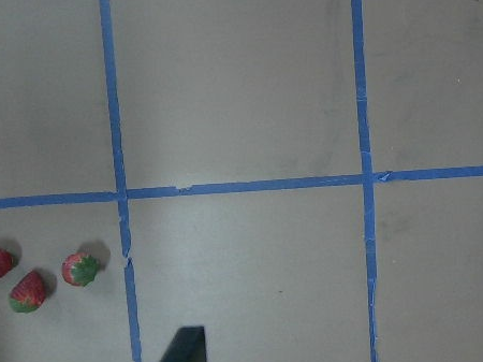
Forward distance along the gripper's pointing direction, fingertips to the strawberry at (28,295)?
30.2 cm along the approach axis.

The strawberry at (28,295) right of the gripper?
no

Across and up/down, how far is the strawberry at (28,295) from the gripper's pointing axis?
You'd move 29.2 cm to the left and 10.9 cm down.

